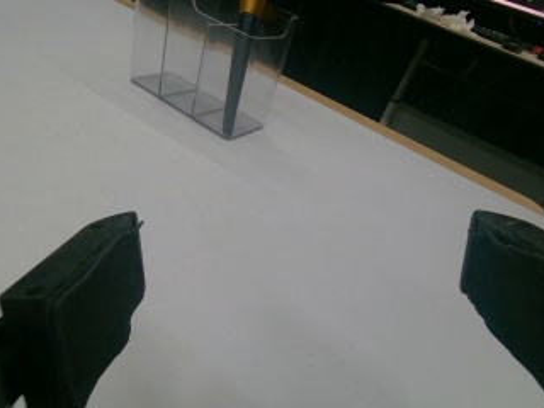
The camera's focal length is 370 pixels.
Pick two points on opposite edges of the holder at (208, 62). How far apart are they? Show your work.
Real span: about 13.5 cm
Edge pixels: (135, 36), (278, 80)
Apparent span = sqrt((278 - 135)^2 + (80 - 36)^2) = 150 px
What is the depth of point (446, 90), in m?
1.613
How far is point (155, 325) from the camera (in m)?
0.167
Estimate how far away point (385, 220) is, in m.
0.295
